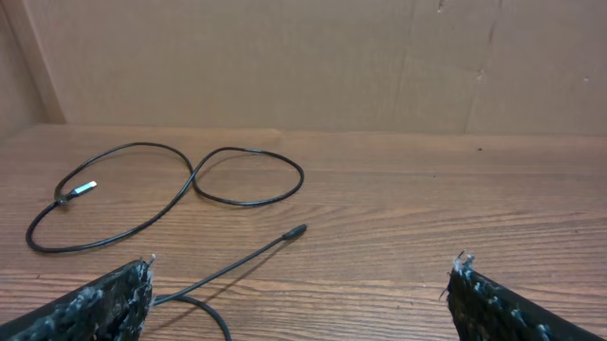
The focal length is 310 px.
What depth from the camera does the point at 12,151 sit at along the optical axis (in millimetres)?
524

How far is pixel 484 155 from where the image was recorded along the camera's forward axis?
1.758 feet

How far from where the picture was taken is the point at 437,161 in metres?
0.513

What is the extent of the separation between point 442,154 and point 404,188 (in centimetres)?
14.4

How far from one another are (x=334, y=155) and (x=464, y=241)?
0.797 feet

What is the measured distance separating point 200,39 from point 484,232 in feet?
1.769

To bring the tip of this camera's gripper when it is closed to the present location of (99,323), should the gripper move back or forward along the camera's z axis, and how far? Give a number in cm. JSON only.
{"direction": "back", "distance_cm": 2.4}

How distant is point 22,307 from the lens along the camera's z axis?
0.270m

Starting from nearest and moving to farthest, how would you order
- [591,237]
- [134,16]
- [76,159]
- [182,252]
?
[182,252] → [591,237] → [76,159] → [134,16]

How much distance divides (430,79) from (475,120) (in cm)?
13.2

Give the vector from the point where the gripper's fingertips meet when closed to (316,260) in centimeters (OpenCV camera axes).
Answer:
(1.3, 6.0, 22.9)

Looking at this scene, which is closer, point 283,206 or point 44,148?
point 283,206

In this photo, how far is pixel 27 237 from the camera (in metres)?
0.343

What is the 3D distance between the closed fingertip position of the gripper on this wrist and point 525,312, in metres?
0.057

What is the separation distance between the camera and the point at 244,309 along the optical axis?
0.272 metres

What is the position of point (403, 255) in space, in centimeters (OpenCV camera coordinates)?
(10.6, 9.1, 33.1)

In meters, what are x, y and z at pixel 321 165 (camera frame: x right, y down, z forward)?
(0.026, -0.009, 0.497)

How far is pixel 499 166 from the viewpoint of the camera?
0.503 meters

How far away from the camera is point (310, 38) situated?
54.5cm

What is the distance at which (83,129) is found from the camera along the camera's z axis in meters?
0.608

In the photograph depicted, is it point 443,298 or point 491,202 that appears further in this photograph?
point 491,202

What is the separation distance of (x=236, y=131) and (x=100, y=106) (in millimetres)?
281

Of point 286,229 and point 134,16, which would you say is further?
point 134,16

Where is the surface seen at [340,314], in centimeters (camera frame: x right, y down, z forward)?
(3.2, 12.6, 27.0)

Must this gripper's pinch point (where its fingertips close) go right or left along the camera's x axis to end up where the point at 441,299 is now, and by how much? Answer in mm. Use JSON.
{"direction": "right", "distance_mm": 128}

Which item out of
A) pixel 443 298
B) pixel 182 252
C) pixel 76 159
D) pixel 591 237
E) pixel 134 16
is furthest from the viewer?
pixel 134 16

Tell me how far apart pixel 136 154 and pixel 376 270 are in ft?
1.414
